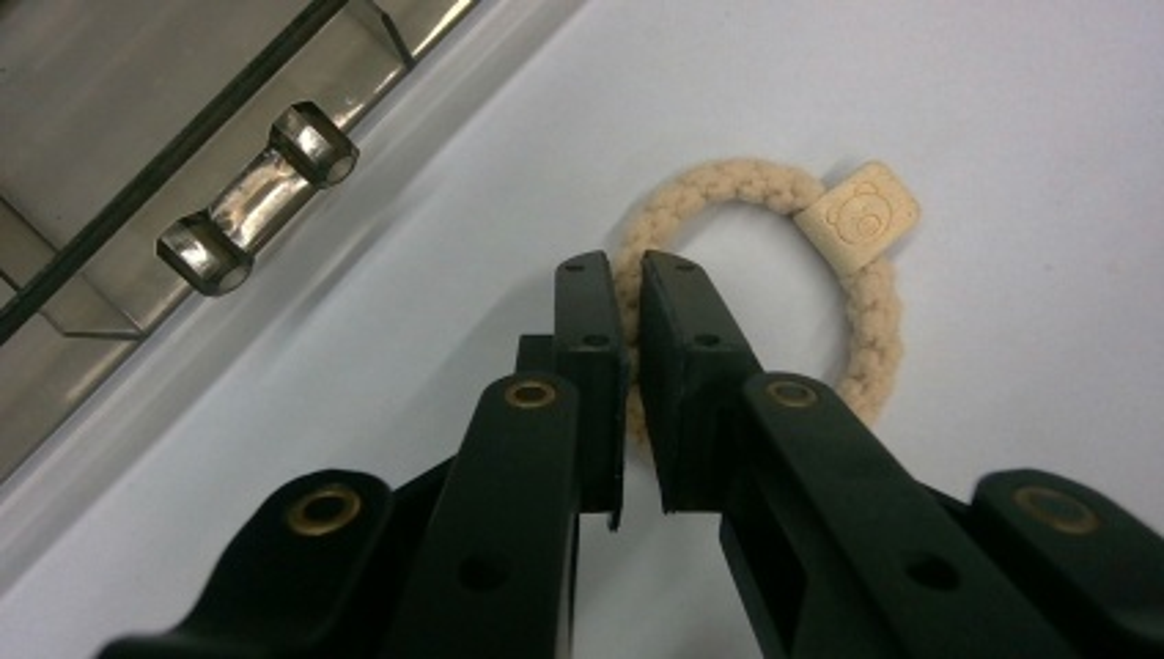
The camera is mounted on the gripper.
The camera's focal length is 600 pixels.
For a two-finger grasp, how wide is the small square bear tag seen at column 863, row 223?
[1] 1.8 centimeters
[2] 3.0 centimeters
[1]
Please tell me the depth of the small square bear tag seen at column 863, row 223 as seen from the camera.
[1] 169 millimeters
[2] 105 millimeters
[2]
